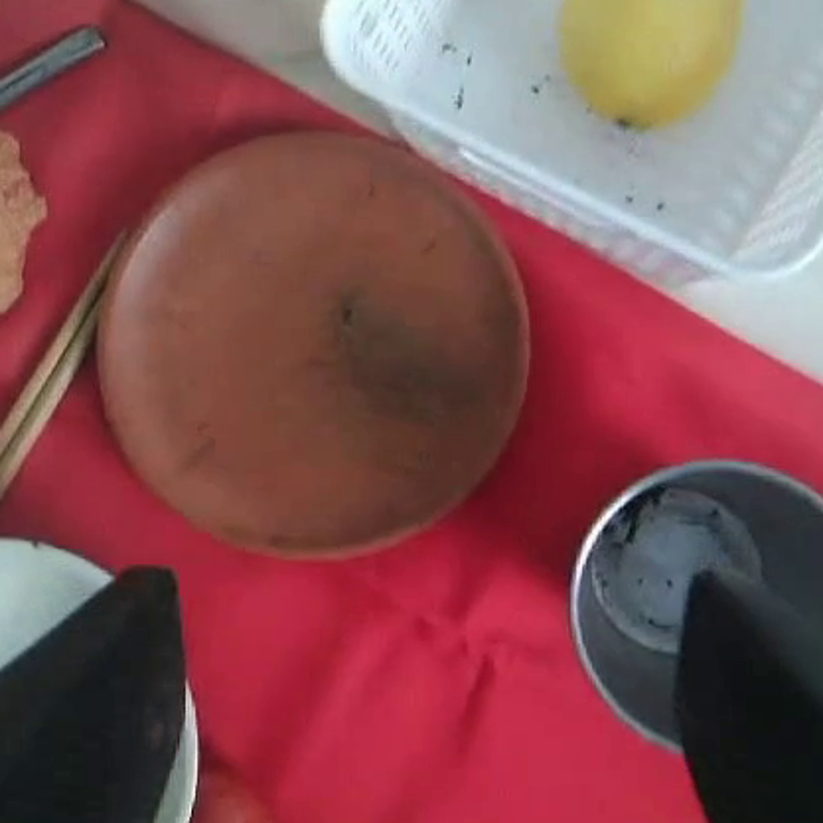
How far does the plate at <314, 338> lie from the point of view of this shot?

34.1 cm.

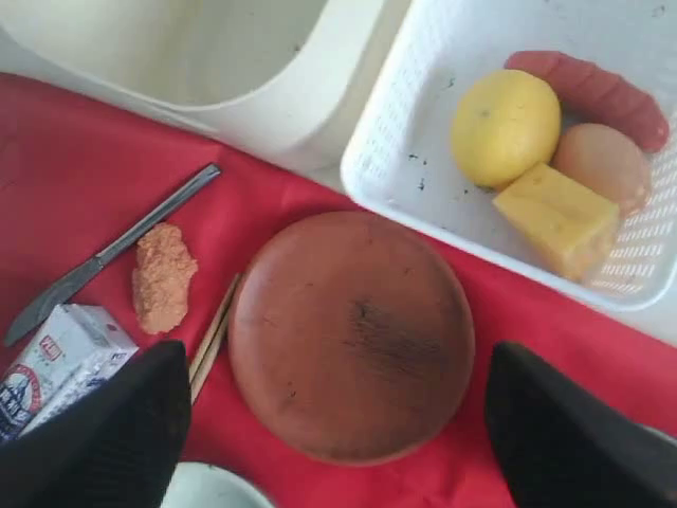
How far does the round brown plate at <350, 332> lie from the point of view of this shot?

31.9 cm.

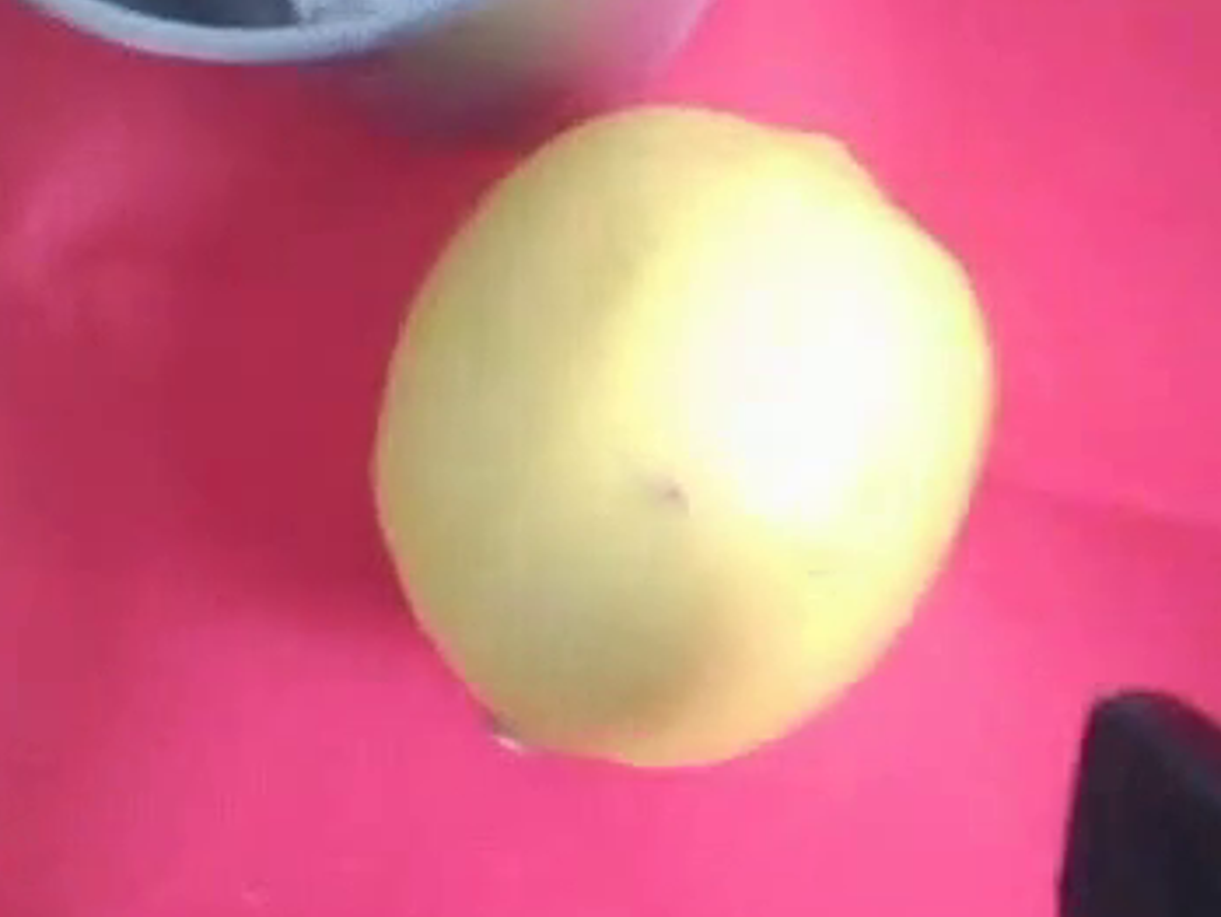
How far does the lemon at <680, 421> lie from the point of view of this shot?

14.7 cm.

